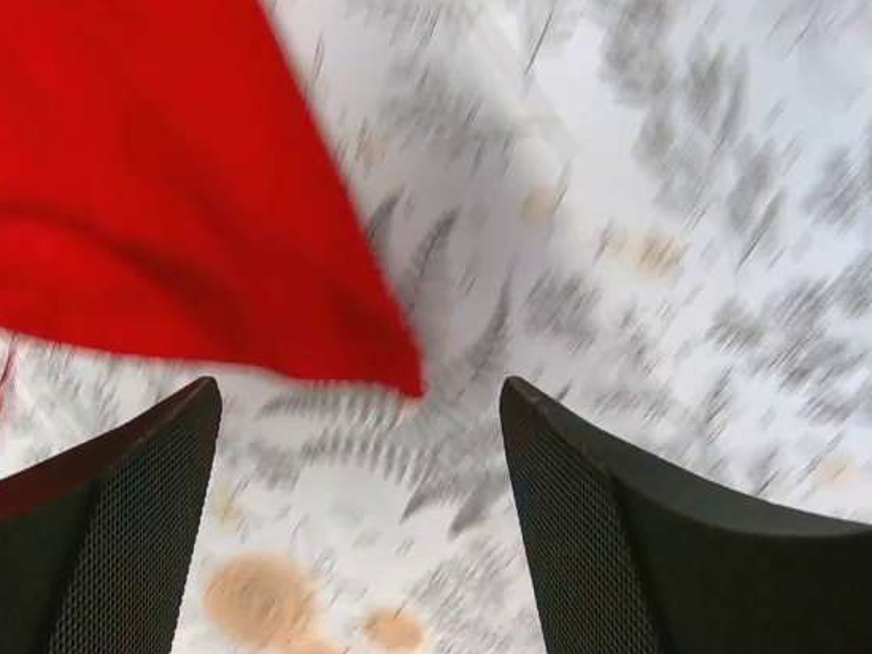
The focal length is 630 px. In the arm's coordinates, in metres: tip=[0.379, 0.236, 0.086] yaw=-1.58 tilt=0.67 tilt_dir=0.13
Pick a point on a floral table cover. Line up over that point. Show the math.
Floral table cover: at (598, 129)
Where the gripper would land: (382, 324)
Error right in the picture ≈ 0.066 m
Error up in the picture ≈ 0.065 m
Picture right, in the arm's axes = (cos(yaw), sin(yaw)) = (cos(-1.58), sin(-1.58)) = (-0.009, -1.000)
Picture up, in the arm's axes = (-sin(yaw), cos(yaw)) = (1.000, -0.009)
Move = error right × picture right + error up × picture up = 0.066 × (-0.009, -1.000) + 0.065 × (1.000, -0.009) = (0.064, -0.067) m
Goal = tip + move = (0.379, 0.236) + (0.064, -0.067) = (0.443, 0.169) m
Distance to move = √(0.064² + (-0.067)²) = 0.093 m
Already lined up (within 0.02 m)? 0.093 ≥ 0.02, so no
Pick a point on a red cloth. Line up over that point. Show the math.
Red cloth: at (94, 164)
Where the gripper would land: (382, 324)
Error right in the picture ≈ -0.102 m
Error up in the picture ≈ 0.054 m
Picture right, in the arm's axes = (cos(yaw), sin(yaw)) = (cos(-1.58), sin(-1.58)) = (-0.009, -1.000)
Picture up, in the arm's axes = (-sin(yaw), cos(yaw)) = (1.000, -0.009)
Move = error right × picture right + error up × picture up = -0.102 × (-0.009, -1.000) + 0.054 × (1.000, -0.009) = (0.055, 0.102) m
Goal = tip + move = (0.379, 0.236) + (0.055, 0.102) = (0.434, 0.338) m
Distance to move = √(0.055² + 0.102²) = 0.116 m
Already lined up (within 0.02 m)? 0.116 ≥ 0.02, so no
